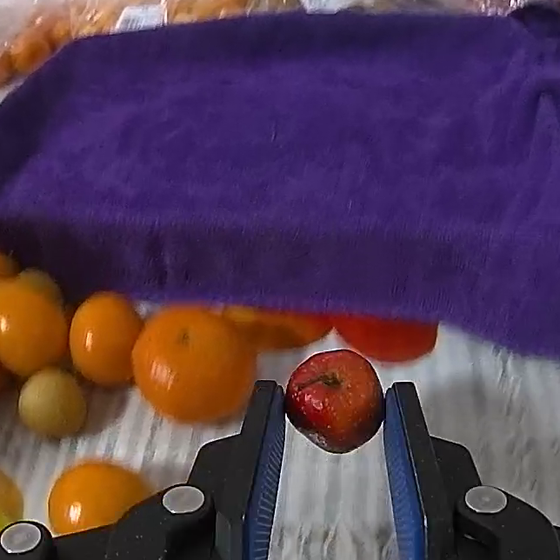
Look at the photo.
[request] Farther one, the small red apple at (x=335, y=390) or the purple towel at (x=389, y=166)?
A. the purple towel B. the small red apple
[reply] A
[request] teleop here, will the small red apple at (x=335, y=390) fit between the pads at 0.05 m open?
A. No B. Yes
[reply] B
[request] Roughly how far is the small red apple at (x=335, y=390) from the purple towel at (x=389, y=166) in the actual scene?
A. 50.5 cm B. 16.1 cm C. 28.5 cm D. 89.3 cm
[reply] B
